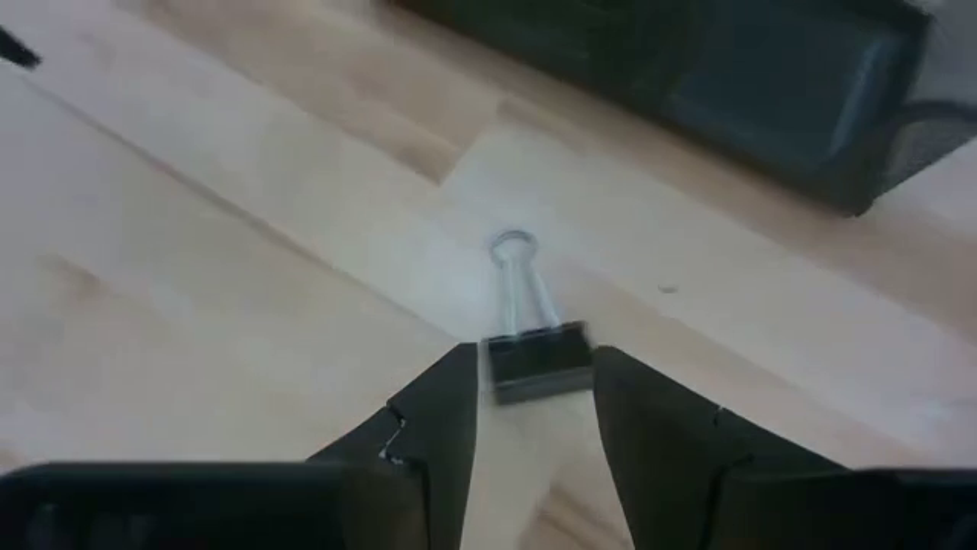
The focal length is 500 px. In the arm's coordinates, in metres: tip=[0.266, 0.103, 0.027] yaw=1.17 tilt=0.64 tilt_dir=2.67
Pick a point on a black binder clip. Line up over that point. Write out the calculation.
Black binder clip: pixel (536, 362)
Going straight down, the gripper lands at: (519, 377)
Gap right in the picture ≈ 0.005 m
Gap up in the picture ≈ 0.004 m
Picture right, in the arm's axes = (cos(yaw), sin(yaw)) = (cos(1.17), sin(1.17)) = (0.390, 0.921)
Picture up, in the arm's axes = (-sin(yaw), cos(yaw)) = (-0.921, 0.390)
Move = gap right × picture right + gap up × picture up = 0.005 × (0.390, 0.921) + 0.004 × (-0.921, 0.390) = (-0.002, 0.006) m
Target = tip + move = (0.266, 0.103) + (-0.002, 0.006) = (0.264, 0.109) m
Length of the move = √((-0.002)² + 0.006²) = 0.006 m
Already lined up (within 0.02 m)? 0.006 < 0.02, so yes
